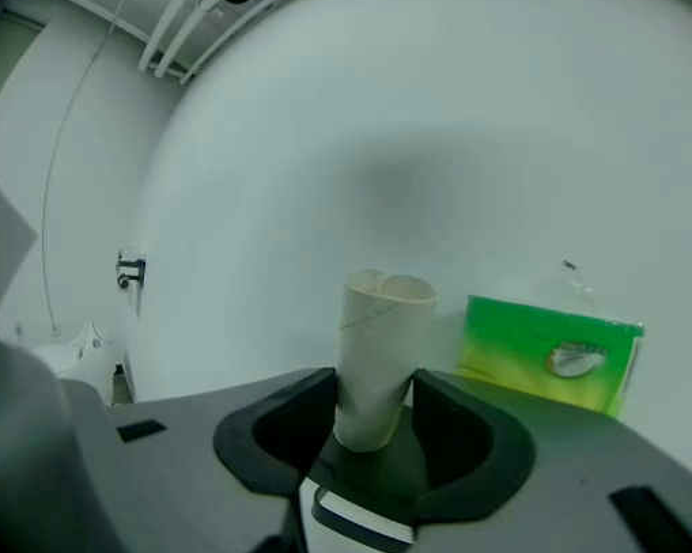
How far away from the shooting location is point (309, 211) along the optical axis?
215 millimetres

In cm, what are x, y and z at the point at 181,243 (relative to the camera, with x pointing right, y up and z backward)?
(-38.0, 7.1, -41.4)

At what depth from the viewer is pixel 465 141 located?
13.7cm

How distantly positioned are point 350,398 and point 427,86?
0.28 metres

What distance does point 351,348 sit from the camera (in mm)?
87

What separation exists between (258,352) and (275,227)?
154 millimetres

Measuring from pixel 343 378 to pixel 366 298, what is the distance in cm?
4.7

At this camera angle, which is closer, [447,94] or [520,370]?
[520,370]

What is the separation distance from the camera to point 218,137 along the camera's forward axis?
39.3 cm

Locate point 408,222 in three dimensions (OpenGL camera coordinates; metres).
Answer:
(0.051, 0.045, -0.160)

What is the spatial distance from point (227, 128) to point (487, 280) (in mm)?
555

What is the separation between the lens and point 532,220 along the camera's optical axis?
110 mm

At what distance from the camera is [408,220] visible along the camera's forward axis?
16.0 cm

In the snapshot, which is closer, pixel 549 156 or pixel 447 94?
pixel 549 156

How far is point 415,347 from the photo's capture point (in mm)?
82

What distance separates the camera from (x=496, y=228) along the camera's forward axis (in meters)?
0.12

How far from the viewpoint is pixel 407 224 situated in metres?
0.16

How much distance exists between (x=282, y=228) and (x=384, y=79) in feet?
0.71

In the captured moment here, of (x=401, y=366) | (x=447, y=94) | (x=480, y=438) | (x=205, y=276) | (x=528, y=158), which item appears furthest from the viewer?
(x=205, y=276)

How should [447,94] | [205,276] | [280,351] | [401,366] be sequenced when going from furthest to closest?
[205,276]
[280,351]
[447,94]
[401,366]

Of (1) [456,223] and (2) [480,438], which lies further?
(1) [456,223]

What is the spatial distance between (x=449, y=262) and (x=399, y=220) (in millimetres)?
54

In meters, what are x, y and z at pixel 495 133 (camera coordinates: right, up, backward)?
(0.122, 0.121, -0.123)
